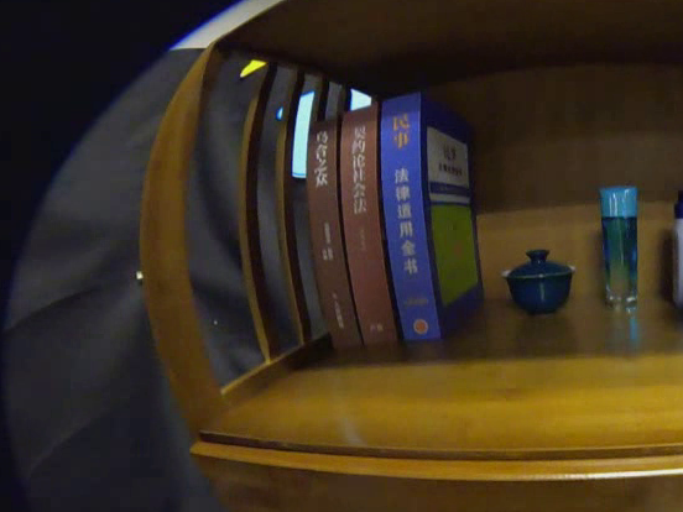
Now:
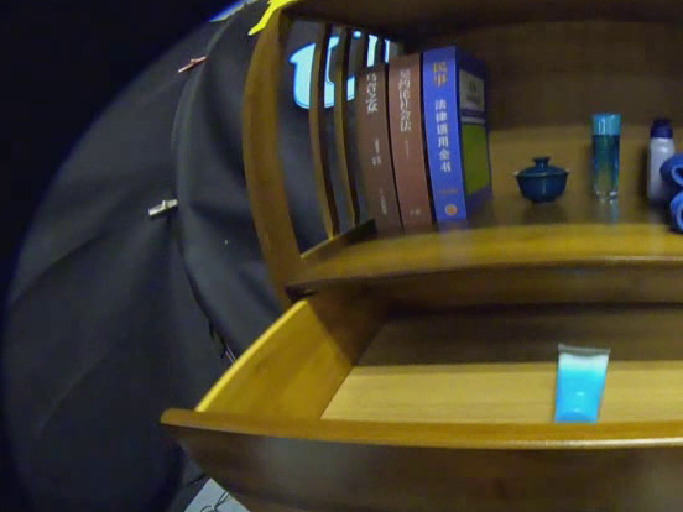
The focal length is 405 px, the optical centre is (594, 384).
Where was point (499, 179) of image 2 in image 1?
[489, 280]
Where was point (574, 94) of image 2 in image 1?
[577, 161]
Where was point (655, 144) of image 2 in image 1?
[682, 227]
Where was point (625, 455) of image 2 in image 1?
moved
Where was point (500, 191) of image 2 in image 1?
[491, 295]
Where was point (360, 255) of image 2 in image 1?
[305, 390]
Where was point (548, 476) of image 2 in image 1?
moved
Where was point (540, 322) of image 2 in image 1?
hidden
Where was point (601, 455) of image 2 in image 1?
moved
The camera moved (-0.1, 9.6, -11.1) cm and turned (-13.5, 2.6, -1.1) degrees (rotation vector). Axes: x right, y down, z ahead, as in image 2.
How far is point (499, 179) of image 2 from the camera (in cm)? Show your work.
Same point in image 1: (489, 280)
Lens distortion: too large to triangulate
Estimated depth ≈ 55.8 cm
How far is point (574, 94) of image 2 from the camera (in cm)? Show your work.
Same point in image 1: (577, 161)
Lens distortion: too large to triangulate
Estimated depth ≈ 46.0 cm
